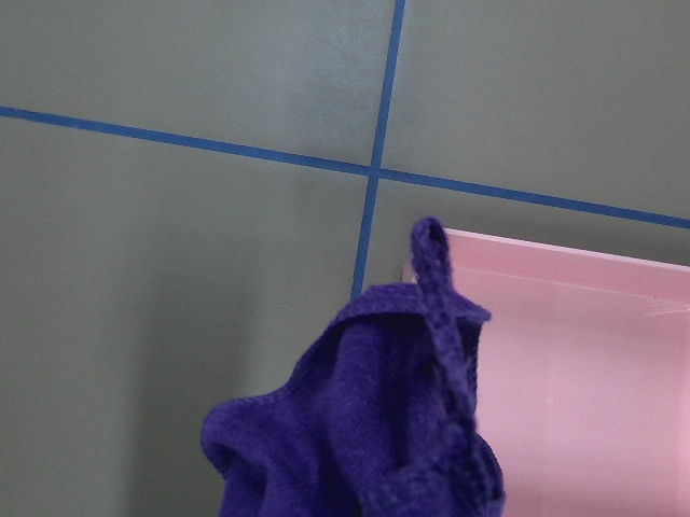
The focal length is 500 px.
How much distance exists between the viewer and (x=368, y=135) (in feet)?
1.626

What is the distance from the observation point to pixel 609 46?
1.733 feet

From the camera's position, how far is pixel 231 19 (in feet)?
1.650

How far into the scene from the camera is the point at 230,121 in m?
0.488

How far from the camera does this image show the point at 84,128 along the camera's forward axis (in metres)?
0.477

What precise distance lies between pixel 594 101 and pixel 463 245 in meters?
0.250

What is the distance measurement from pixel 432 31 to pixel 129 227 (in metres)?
0.361

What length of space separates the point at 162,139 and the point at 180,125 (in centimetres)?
2.2

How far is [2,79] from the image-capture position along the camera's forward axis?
479 mm

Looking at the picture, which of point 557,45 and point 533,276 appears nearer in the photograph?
point 533,276

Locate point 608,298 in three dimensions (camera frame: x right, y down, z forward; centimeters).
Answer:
(25.4, 4.1, 48.2)

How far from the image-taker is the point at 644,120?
0.518m

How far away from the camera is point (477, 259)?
44.0 centimetres

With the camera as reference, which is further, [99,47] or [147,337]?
[99,47]

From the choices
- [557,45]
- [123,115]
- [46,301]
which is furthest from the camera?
[557,45]

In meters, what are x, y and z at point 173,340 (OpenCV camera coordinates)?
(-0.158, 0.077, 0.454)

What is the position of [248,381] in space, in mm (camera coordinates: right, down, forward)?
(-89, 114, 454)

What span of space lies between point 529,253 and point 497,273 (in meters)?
0.081

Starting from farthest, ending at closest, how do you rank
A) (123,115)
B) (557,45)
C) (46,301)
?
1. (557,45)
2. (123,115)
3. (46,301)

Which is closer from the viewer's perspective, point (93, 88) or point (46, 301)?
point (46, 301)

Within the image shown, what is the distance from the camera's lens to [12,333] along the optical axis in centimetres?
44.6

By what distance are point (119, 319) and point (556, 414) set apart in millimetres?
411

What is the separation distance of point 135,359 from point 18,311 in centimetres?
11.4
